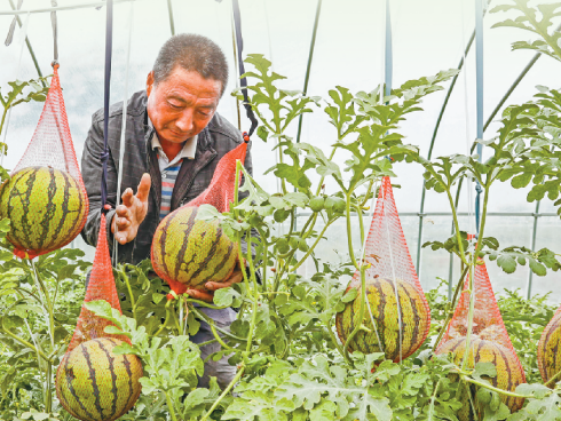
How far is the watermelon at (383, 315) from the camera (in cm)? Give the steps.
Edge pixels: (335, 320), (430, 320)
Actual size ~ 23.9 cm
Size in pixels = 430 - 335 = 95 px
Focal length ~ 510 px
Distance from the camera = focal length * actual size / size in pixels = 510 * 23.9 / 95 = 128.3 cm
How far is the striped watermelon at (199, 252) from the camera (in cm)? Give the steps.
Edge pixels: (151, 250), (238, 250)
Actual size ~ 23.2 cm
Size in pixels = 238 - 151 = 87 px
Distance from the camera = focal length * actual size / size in pixels = 510 * 23.2 / 87 = 136.0 cm
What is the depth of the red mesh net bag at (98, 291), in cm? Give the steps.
Edge pixels: (101, 213), (119, 339)
Actual size ~ 34.3 cm
Size in pixels = sqrt((119 - 101)**2 + (339 - 213)**2) = 127 px
Distance from the camera = focal length * actual size / size in pixels = 510 * 34.3 / 127 = 137.7 cm
